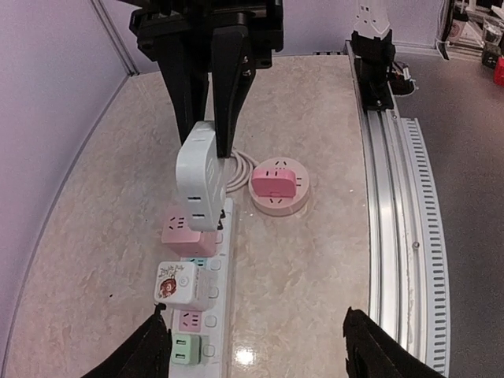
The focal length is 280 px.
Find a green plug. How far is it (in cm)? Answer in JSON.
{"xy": [186, 348], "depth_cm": 29.3}
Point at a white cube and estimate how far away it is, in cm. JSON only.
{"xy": [183, 283], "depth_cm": 32.5}
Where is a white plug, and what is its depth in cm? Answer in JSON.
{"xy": [200, 172], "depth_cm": 14.2}
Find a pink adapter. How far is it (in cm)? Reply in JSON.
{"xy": [187, 243], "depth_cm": 36.2}
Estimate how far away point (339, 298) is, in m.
0.363
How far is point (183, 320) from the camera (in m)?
0.357
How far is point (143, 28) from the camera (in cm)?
14.7
